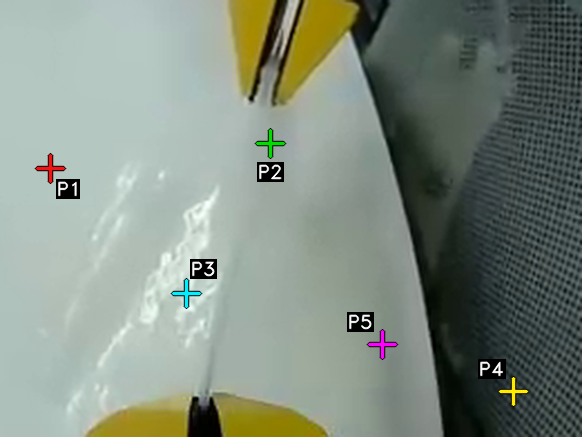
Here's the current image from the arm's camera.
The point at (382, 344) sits 257 mm from the camera.
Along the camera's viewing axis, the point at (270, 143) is 330 mm out.
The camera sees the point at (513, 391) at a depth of 225 mm.
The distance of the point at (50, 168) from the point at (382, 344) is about 271 mm.
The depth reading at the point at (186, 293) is 277 mm.
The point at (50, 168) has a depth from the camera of 329 mm.
